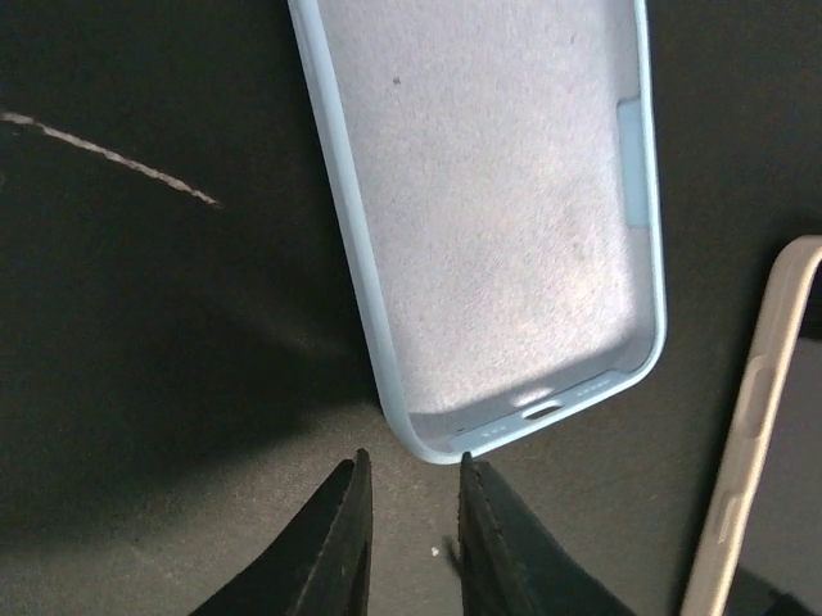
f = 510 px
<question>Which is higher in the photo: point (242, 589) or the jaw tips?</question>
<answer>In the photo, the jaw tips appear higher than point (242, 589).</answer>
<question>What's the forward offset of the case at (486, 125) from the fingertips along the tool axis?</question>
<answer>Roughly 42 millimetres.</answer>
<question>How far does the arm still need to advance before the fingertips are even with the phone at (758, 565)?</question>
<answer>48 millimetres or so.</answer>
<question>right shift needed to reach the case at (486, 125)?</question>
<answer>yep</answer>
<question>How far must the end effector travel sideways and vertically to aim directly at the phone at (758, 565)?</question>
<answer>I'd say 119 millimetres to the right and 83 millimetres down.</answer>
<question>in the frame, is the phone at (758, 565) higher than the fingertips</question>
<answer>Nope.</answer>
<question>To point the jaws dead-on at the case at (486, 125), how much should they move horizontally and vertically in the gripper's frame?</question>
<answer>The in-plane displacement from the gripper axis to the case at (486, 125) amounts to 14 millimetres to the right and 61 millimetres up.</answer>
